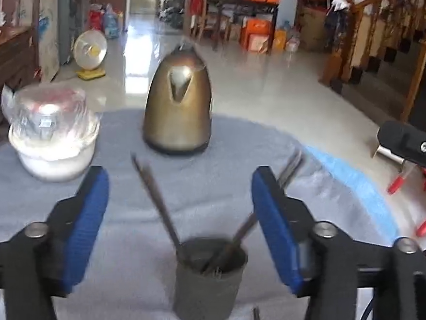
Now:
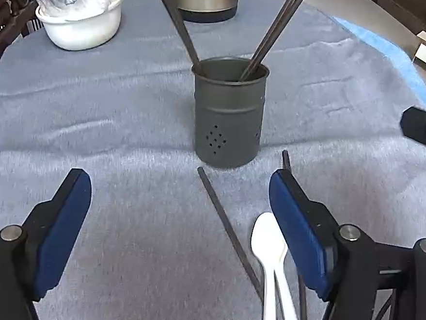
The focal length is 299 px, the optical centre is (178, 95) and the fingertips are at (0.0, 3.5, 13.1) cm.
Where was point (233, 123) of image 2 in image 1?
[212, 300]
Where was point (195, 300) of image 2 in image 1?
out of view
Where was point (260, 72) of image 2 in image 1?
[240, 256]
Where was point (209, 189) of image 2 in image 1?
out of view
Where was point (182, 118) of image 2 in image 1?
[159, 274]
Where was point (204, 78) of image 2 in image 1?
[188, 267]
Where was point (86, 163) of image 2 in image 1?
[69, 317]
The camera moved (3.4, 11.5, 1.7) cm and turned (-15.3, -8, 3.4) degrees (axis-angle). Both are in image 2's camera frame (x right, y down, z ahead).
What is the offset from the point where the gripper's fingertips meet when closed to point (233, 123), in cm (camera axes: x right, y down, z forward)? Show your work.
In image 1: (212, 300)
Lens distortion: too large to triangulate
Estimated depth ≈ 29.0 cm
Right of the camera ≈ 5.5 cm
Down from the camera ≈ 2.7 cm
From the fingertips = (right, down, depth) - fingertips = (5.5, 2.7, 29.0) - (0.0, 3.5, 13.1) = (5.5, -0.8, 15.9) cm
Between the fingers? no
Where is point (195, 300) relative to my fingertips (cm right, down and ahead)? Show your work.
In image 1: out of view, so can't triangulate
Estimated depth ≈ 21.4 cm
Right of the camera ≈ 1.5 cm
Down from the camera ≈ 17.6 cm
From the fingertips = (right, down, depth) - fingertips = (1.5, 17.6, 21.4) - (0.0, 3.5, 13.1) = (1.5, 14.1, 8.3) cm
Between the fingers? no
